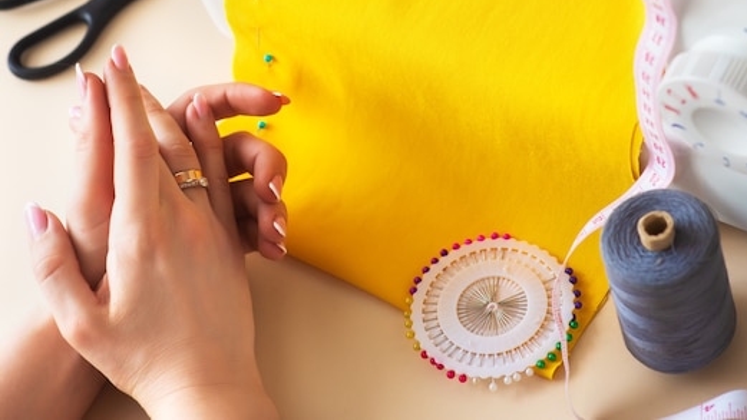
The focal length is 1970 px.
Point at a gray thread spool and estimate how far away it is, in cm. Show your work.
Location: (668, 280)
Edge pixels: (648, 191), (690, 370)
Size in pixels = sqrt((690 - 648)^2 + (370 - 191)^2) = 184 px
Real size ≈ 7.9 cm
Depth = focal length * real size / size in pixels = 1970 * 7.9 / 184 = 84.6 cm
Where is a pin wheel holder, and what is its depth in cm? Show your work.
Location: (489, 310)
Edge pixels: (406, 327), (578, 293)
Size in pixels = sqrt((578 - 406)^2 + (327 - 293)^2) = 175 px
Real size ≈ 8.2 cm
Depth = focal length * real size / size in pixels = 1970 * 8.2 / 175 = 92.3 cm
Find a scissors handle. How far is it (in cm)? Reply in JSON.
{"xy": [76, 16], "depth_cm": 106.9}
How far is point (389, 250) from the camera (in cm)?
94.5
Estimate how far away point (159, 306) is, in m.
0.88
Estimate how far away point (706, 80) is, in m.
0.80
